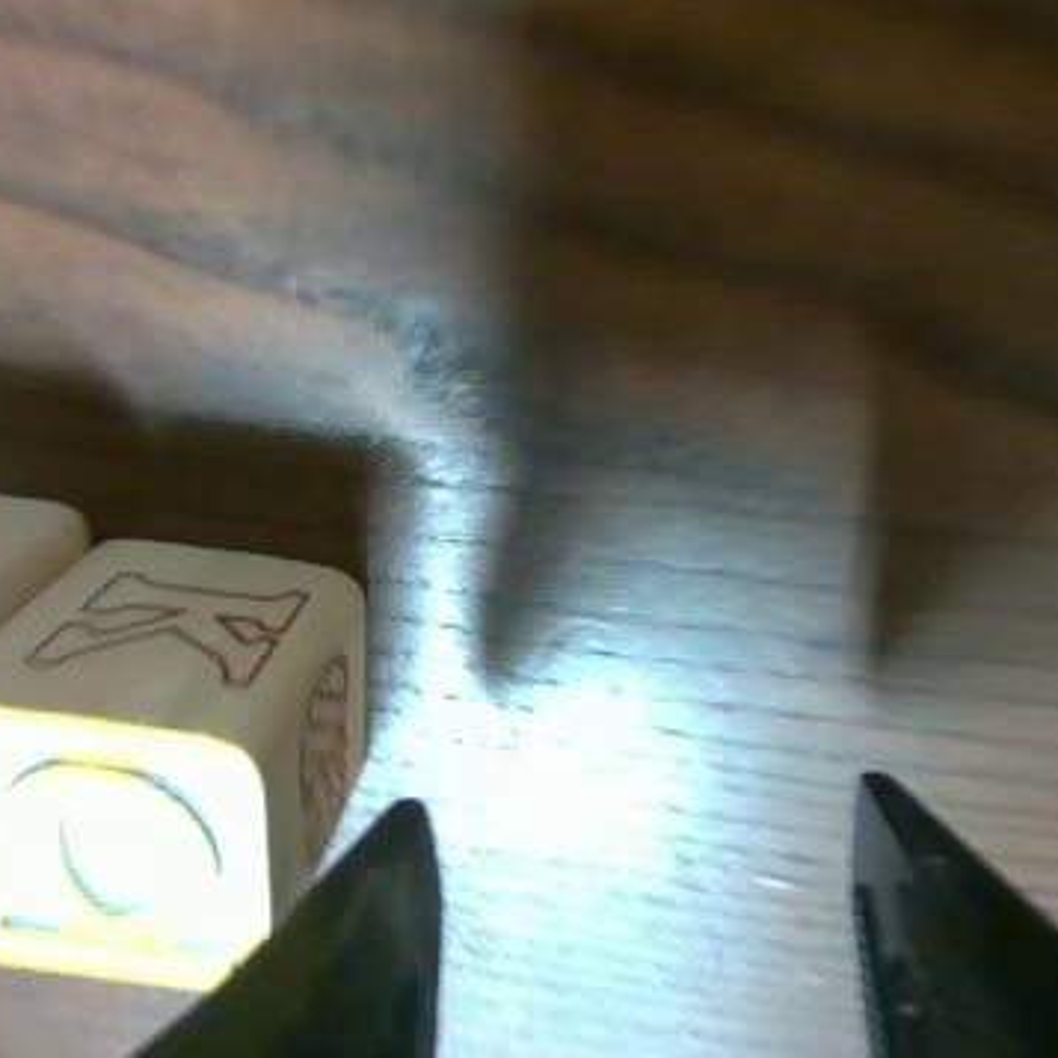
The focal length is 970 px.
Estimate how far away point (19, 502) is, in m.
0.103
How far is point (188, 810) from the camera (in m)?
0.080
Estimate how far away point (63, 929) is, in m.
0.087
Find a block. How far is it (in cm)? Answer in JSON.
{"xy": [137, 733], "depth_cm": 7.7}
